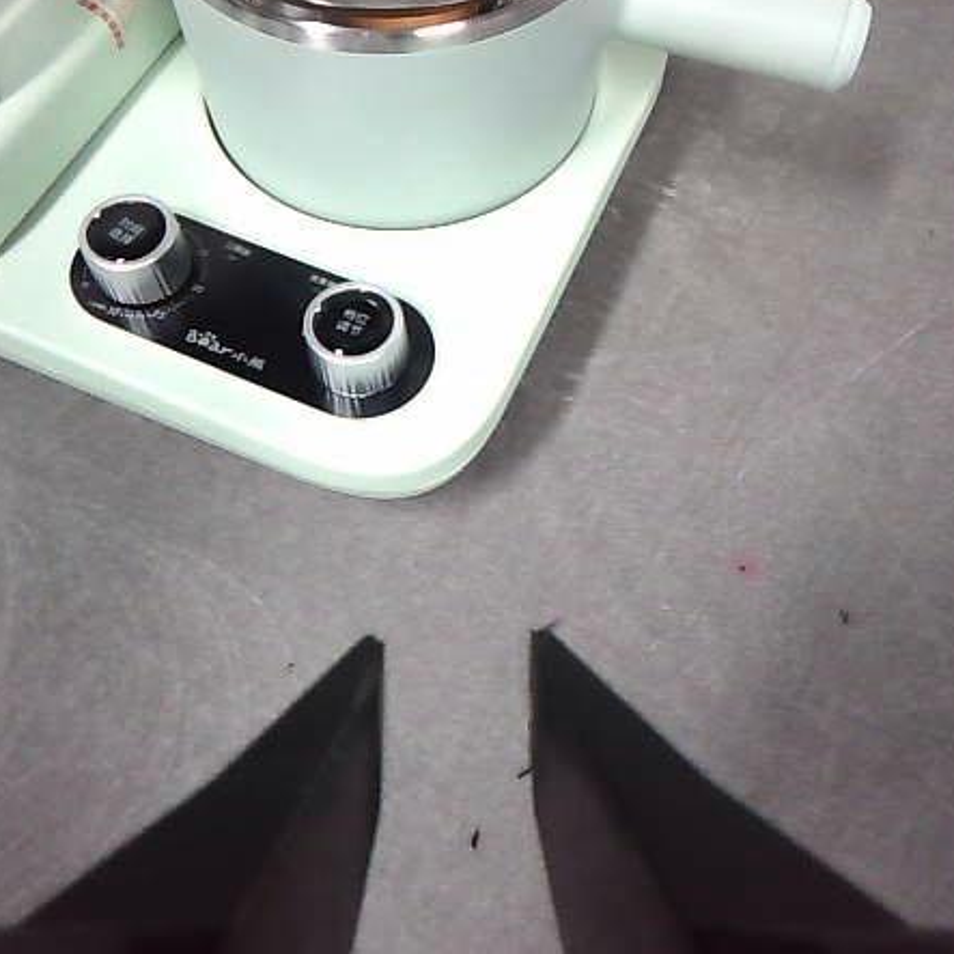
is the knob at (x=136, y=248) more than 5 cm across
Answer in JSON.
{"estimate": false}
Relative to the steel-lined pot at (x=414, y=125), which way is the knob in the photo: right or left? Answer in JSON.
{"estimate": "left"}
